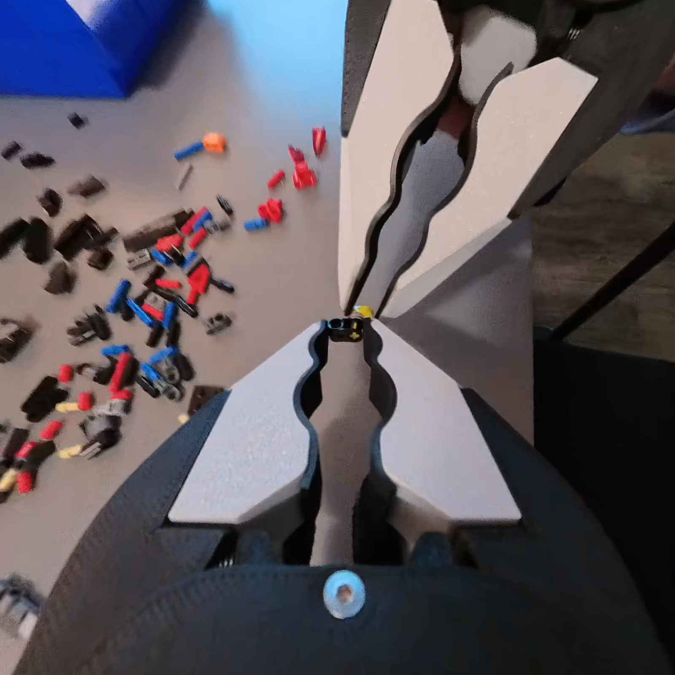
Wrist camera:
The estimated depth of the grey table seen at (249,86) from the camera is 29.5 cm.
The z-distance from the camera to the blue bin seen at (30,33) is 26.7 cm.
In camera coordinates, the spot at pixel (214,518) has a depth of 6.2 cm.
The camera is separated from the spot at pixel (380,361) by 10.5 cm.
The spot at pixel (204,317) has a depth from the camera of 20.9 cm.
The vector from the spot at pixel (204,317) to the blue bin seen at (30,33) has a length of 25.7 cm.
